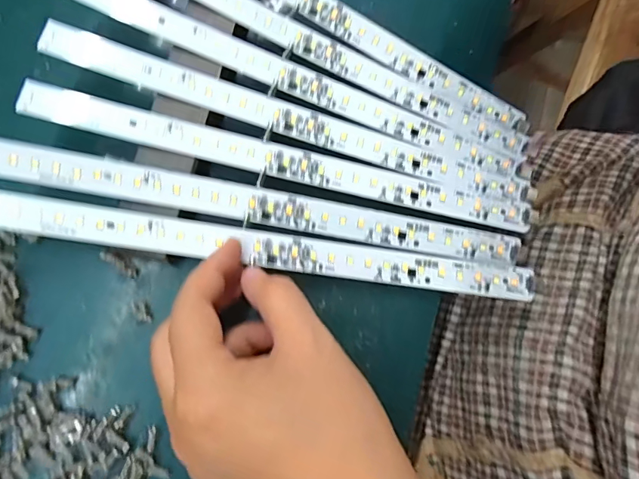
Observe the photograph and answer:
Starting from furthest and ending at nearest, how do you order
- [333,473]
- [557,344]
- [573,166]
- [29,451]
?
[573,166]
[557,344]
[29,451]
[333,473]

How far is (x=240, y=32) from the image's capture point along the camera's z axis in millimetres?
255

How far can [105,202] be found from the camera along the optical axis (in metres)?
0.224

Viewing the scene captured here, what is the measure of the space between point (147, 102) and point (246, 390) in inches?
6.39

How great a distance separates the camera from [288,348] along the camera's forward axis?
0.185 m

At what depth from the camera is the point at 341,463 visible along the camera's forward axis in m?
0.165

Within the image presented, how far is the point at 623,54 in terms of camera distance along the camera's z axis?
21.43 inches

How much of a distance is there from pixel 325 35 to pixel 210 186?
11.8cm

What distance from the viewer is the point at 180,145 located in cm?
23.7

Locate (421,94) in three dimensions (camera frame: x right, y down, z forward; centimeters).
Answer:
(6.0, -8.7, 26.7)

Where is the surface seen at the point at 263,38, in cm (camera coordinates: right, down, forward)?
(-3.3, -11.8, 25.5)

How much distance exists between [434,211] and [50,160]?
0.204m

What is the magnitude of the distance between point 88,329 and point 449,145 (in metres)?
0.225

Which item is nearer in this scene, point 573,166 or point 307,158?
point 307,158

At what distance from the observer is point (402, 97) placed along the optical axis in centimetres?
26.5

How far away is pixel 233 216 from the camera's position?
0.779 ft

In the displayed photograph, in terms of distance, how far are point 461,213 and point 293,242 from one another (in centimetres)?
9.6

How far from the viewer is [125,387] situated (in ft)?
0.763

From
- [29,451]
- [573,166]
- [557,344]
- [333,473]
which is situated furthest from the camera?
[573,166]

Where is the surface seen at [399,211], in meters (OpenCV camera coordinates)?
(0.044, -0.016, 0.252)

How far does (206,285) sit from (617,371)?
0.605 feet

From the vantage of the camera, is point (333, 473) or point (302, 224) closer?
point (333, 473)

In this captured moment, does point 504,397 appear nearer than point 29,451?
No
